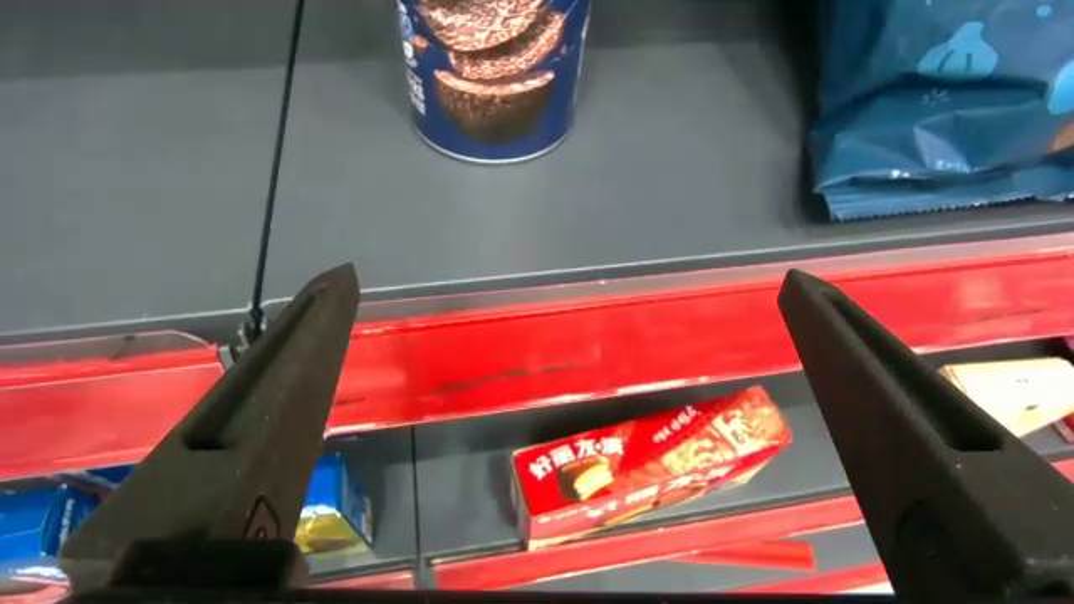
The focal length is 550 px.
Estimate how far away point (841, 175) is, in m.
0.186
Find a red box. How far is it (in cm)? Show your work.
Pixel: (655, 472)
Opposite edges: (525, 500), (789, 428)
Size in the image = sqrt((789 - 525)^2 + (500 - 428)^2) = 274 px
Real size ≈ 23.8 cm
Distance = focal length * real size / size in the image = 550 * 23.8 / 274 = 47.8 cm
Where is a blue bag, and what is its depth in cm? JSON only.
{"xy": [942, 101], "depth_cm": 17.9}
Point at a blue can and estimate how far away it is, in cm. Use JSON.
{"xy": [492, 76], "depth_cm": 19.0}
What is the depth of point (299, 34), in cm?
26.1
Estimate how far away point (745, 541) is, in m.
0.550
